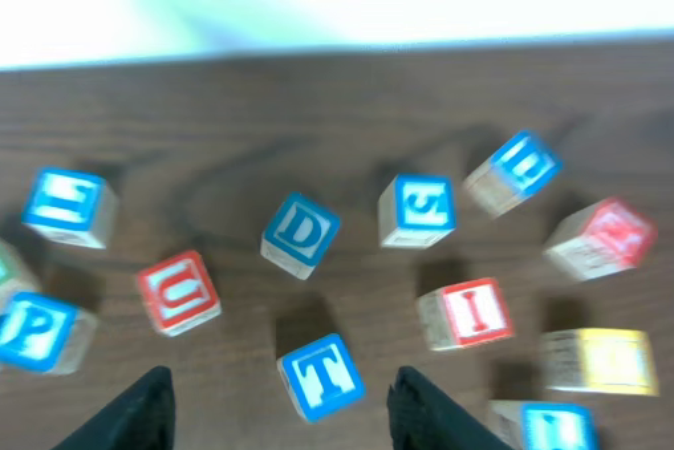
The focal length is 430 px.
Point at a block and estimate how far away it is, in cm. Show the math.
Pixel: (300, 231)
Edges: (280, 267), (316, 205)
Size in the image = √((316 − 280)² + (267 − 205)²) = 72 px
Physical size ≈ 3.8 cm
Distance from the camera = focal length × physical size / size in the image = 430 × 3.8 / 72 = 22.7 cm
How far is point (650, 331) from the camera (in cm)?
24.0
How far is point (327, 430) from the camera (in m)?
0.21
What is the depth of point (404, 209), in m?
0.22
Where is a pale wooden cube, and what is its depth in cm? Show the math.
Pixel: (601, 239)
Edges: (575, 277), (625, 205)
Size in the image = √((625 − 575)² + (277 − 205)²) = 88 px
Physical size ≈ 4.6 cm
Distance from the camera = focal length × physical size / size in the image = 430 × 4.6 / 88 = 22.5 cm
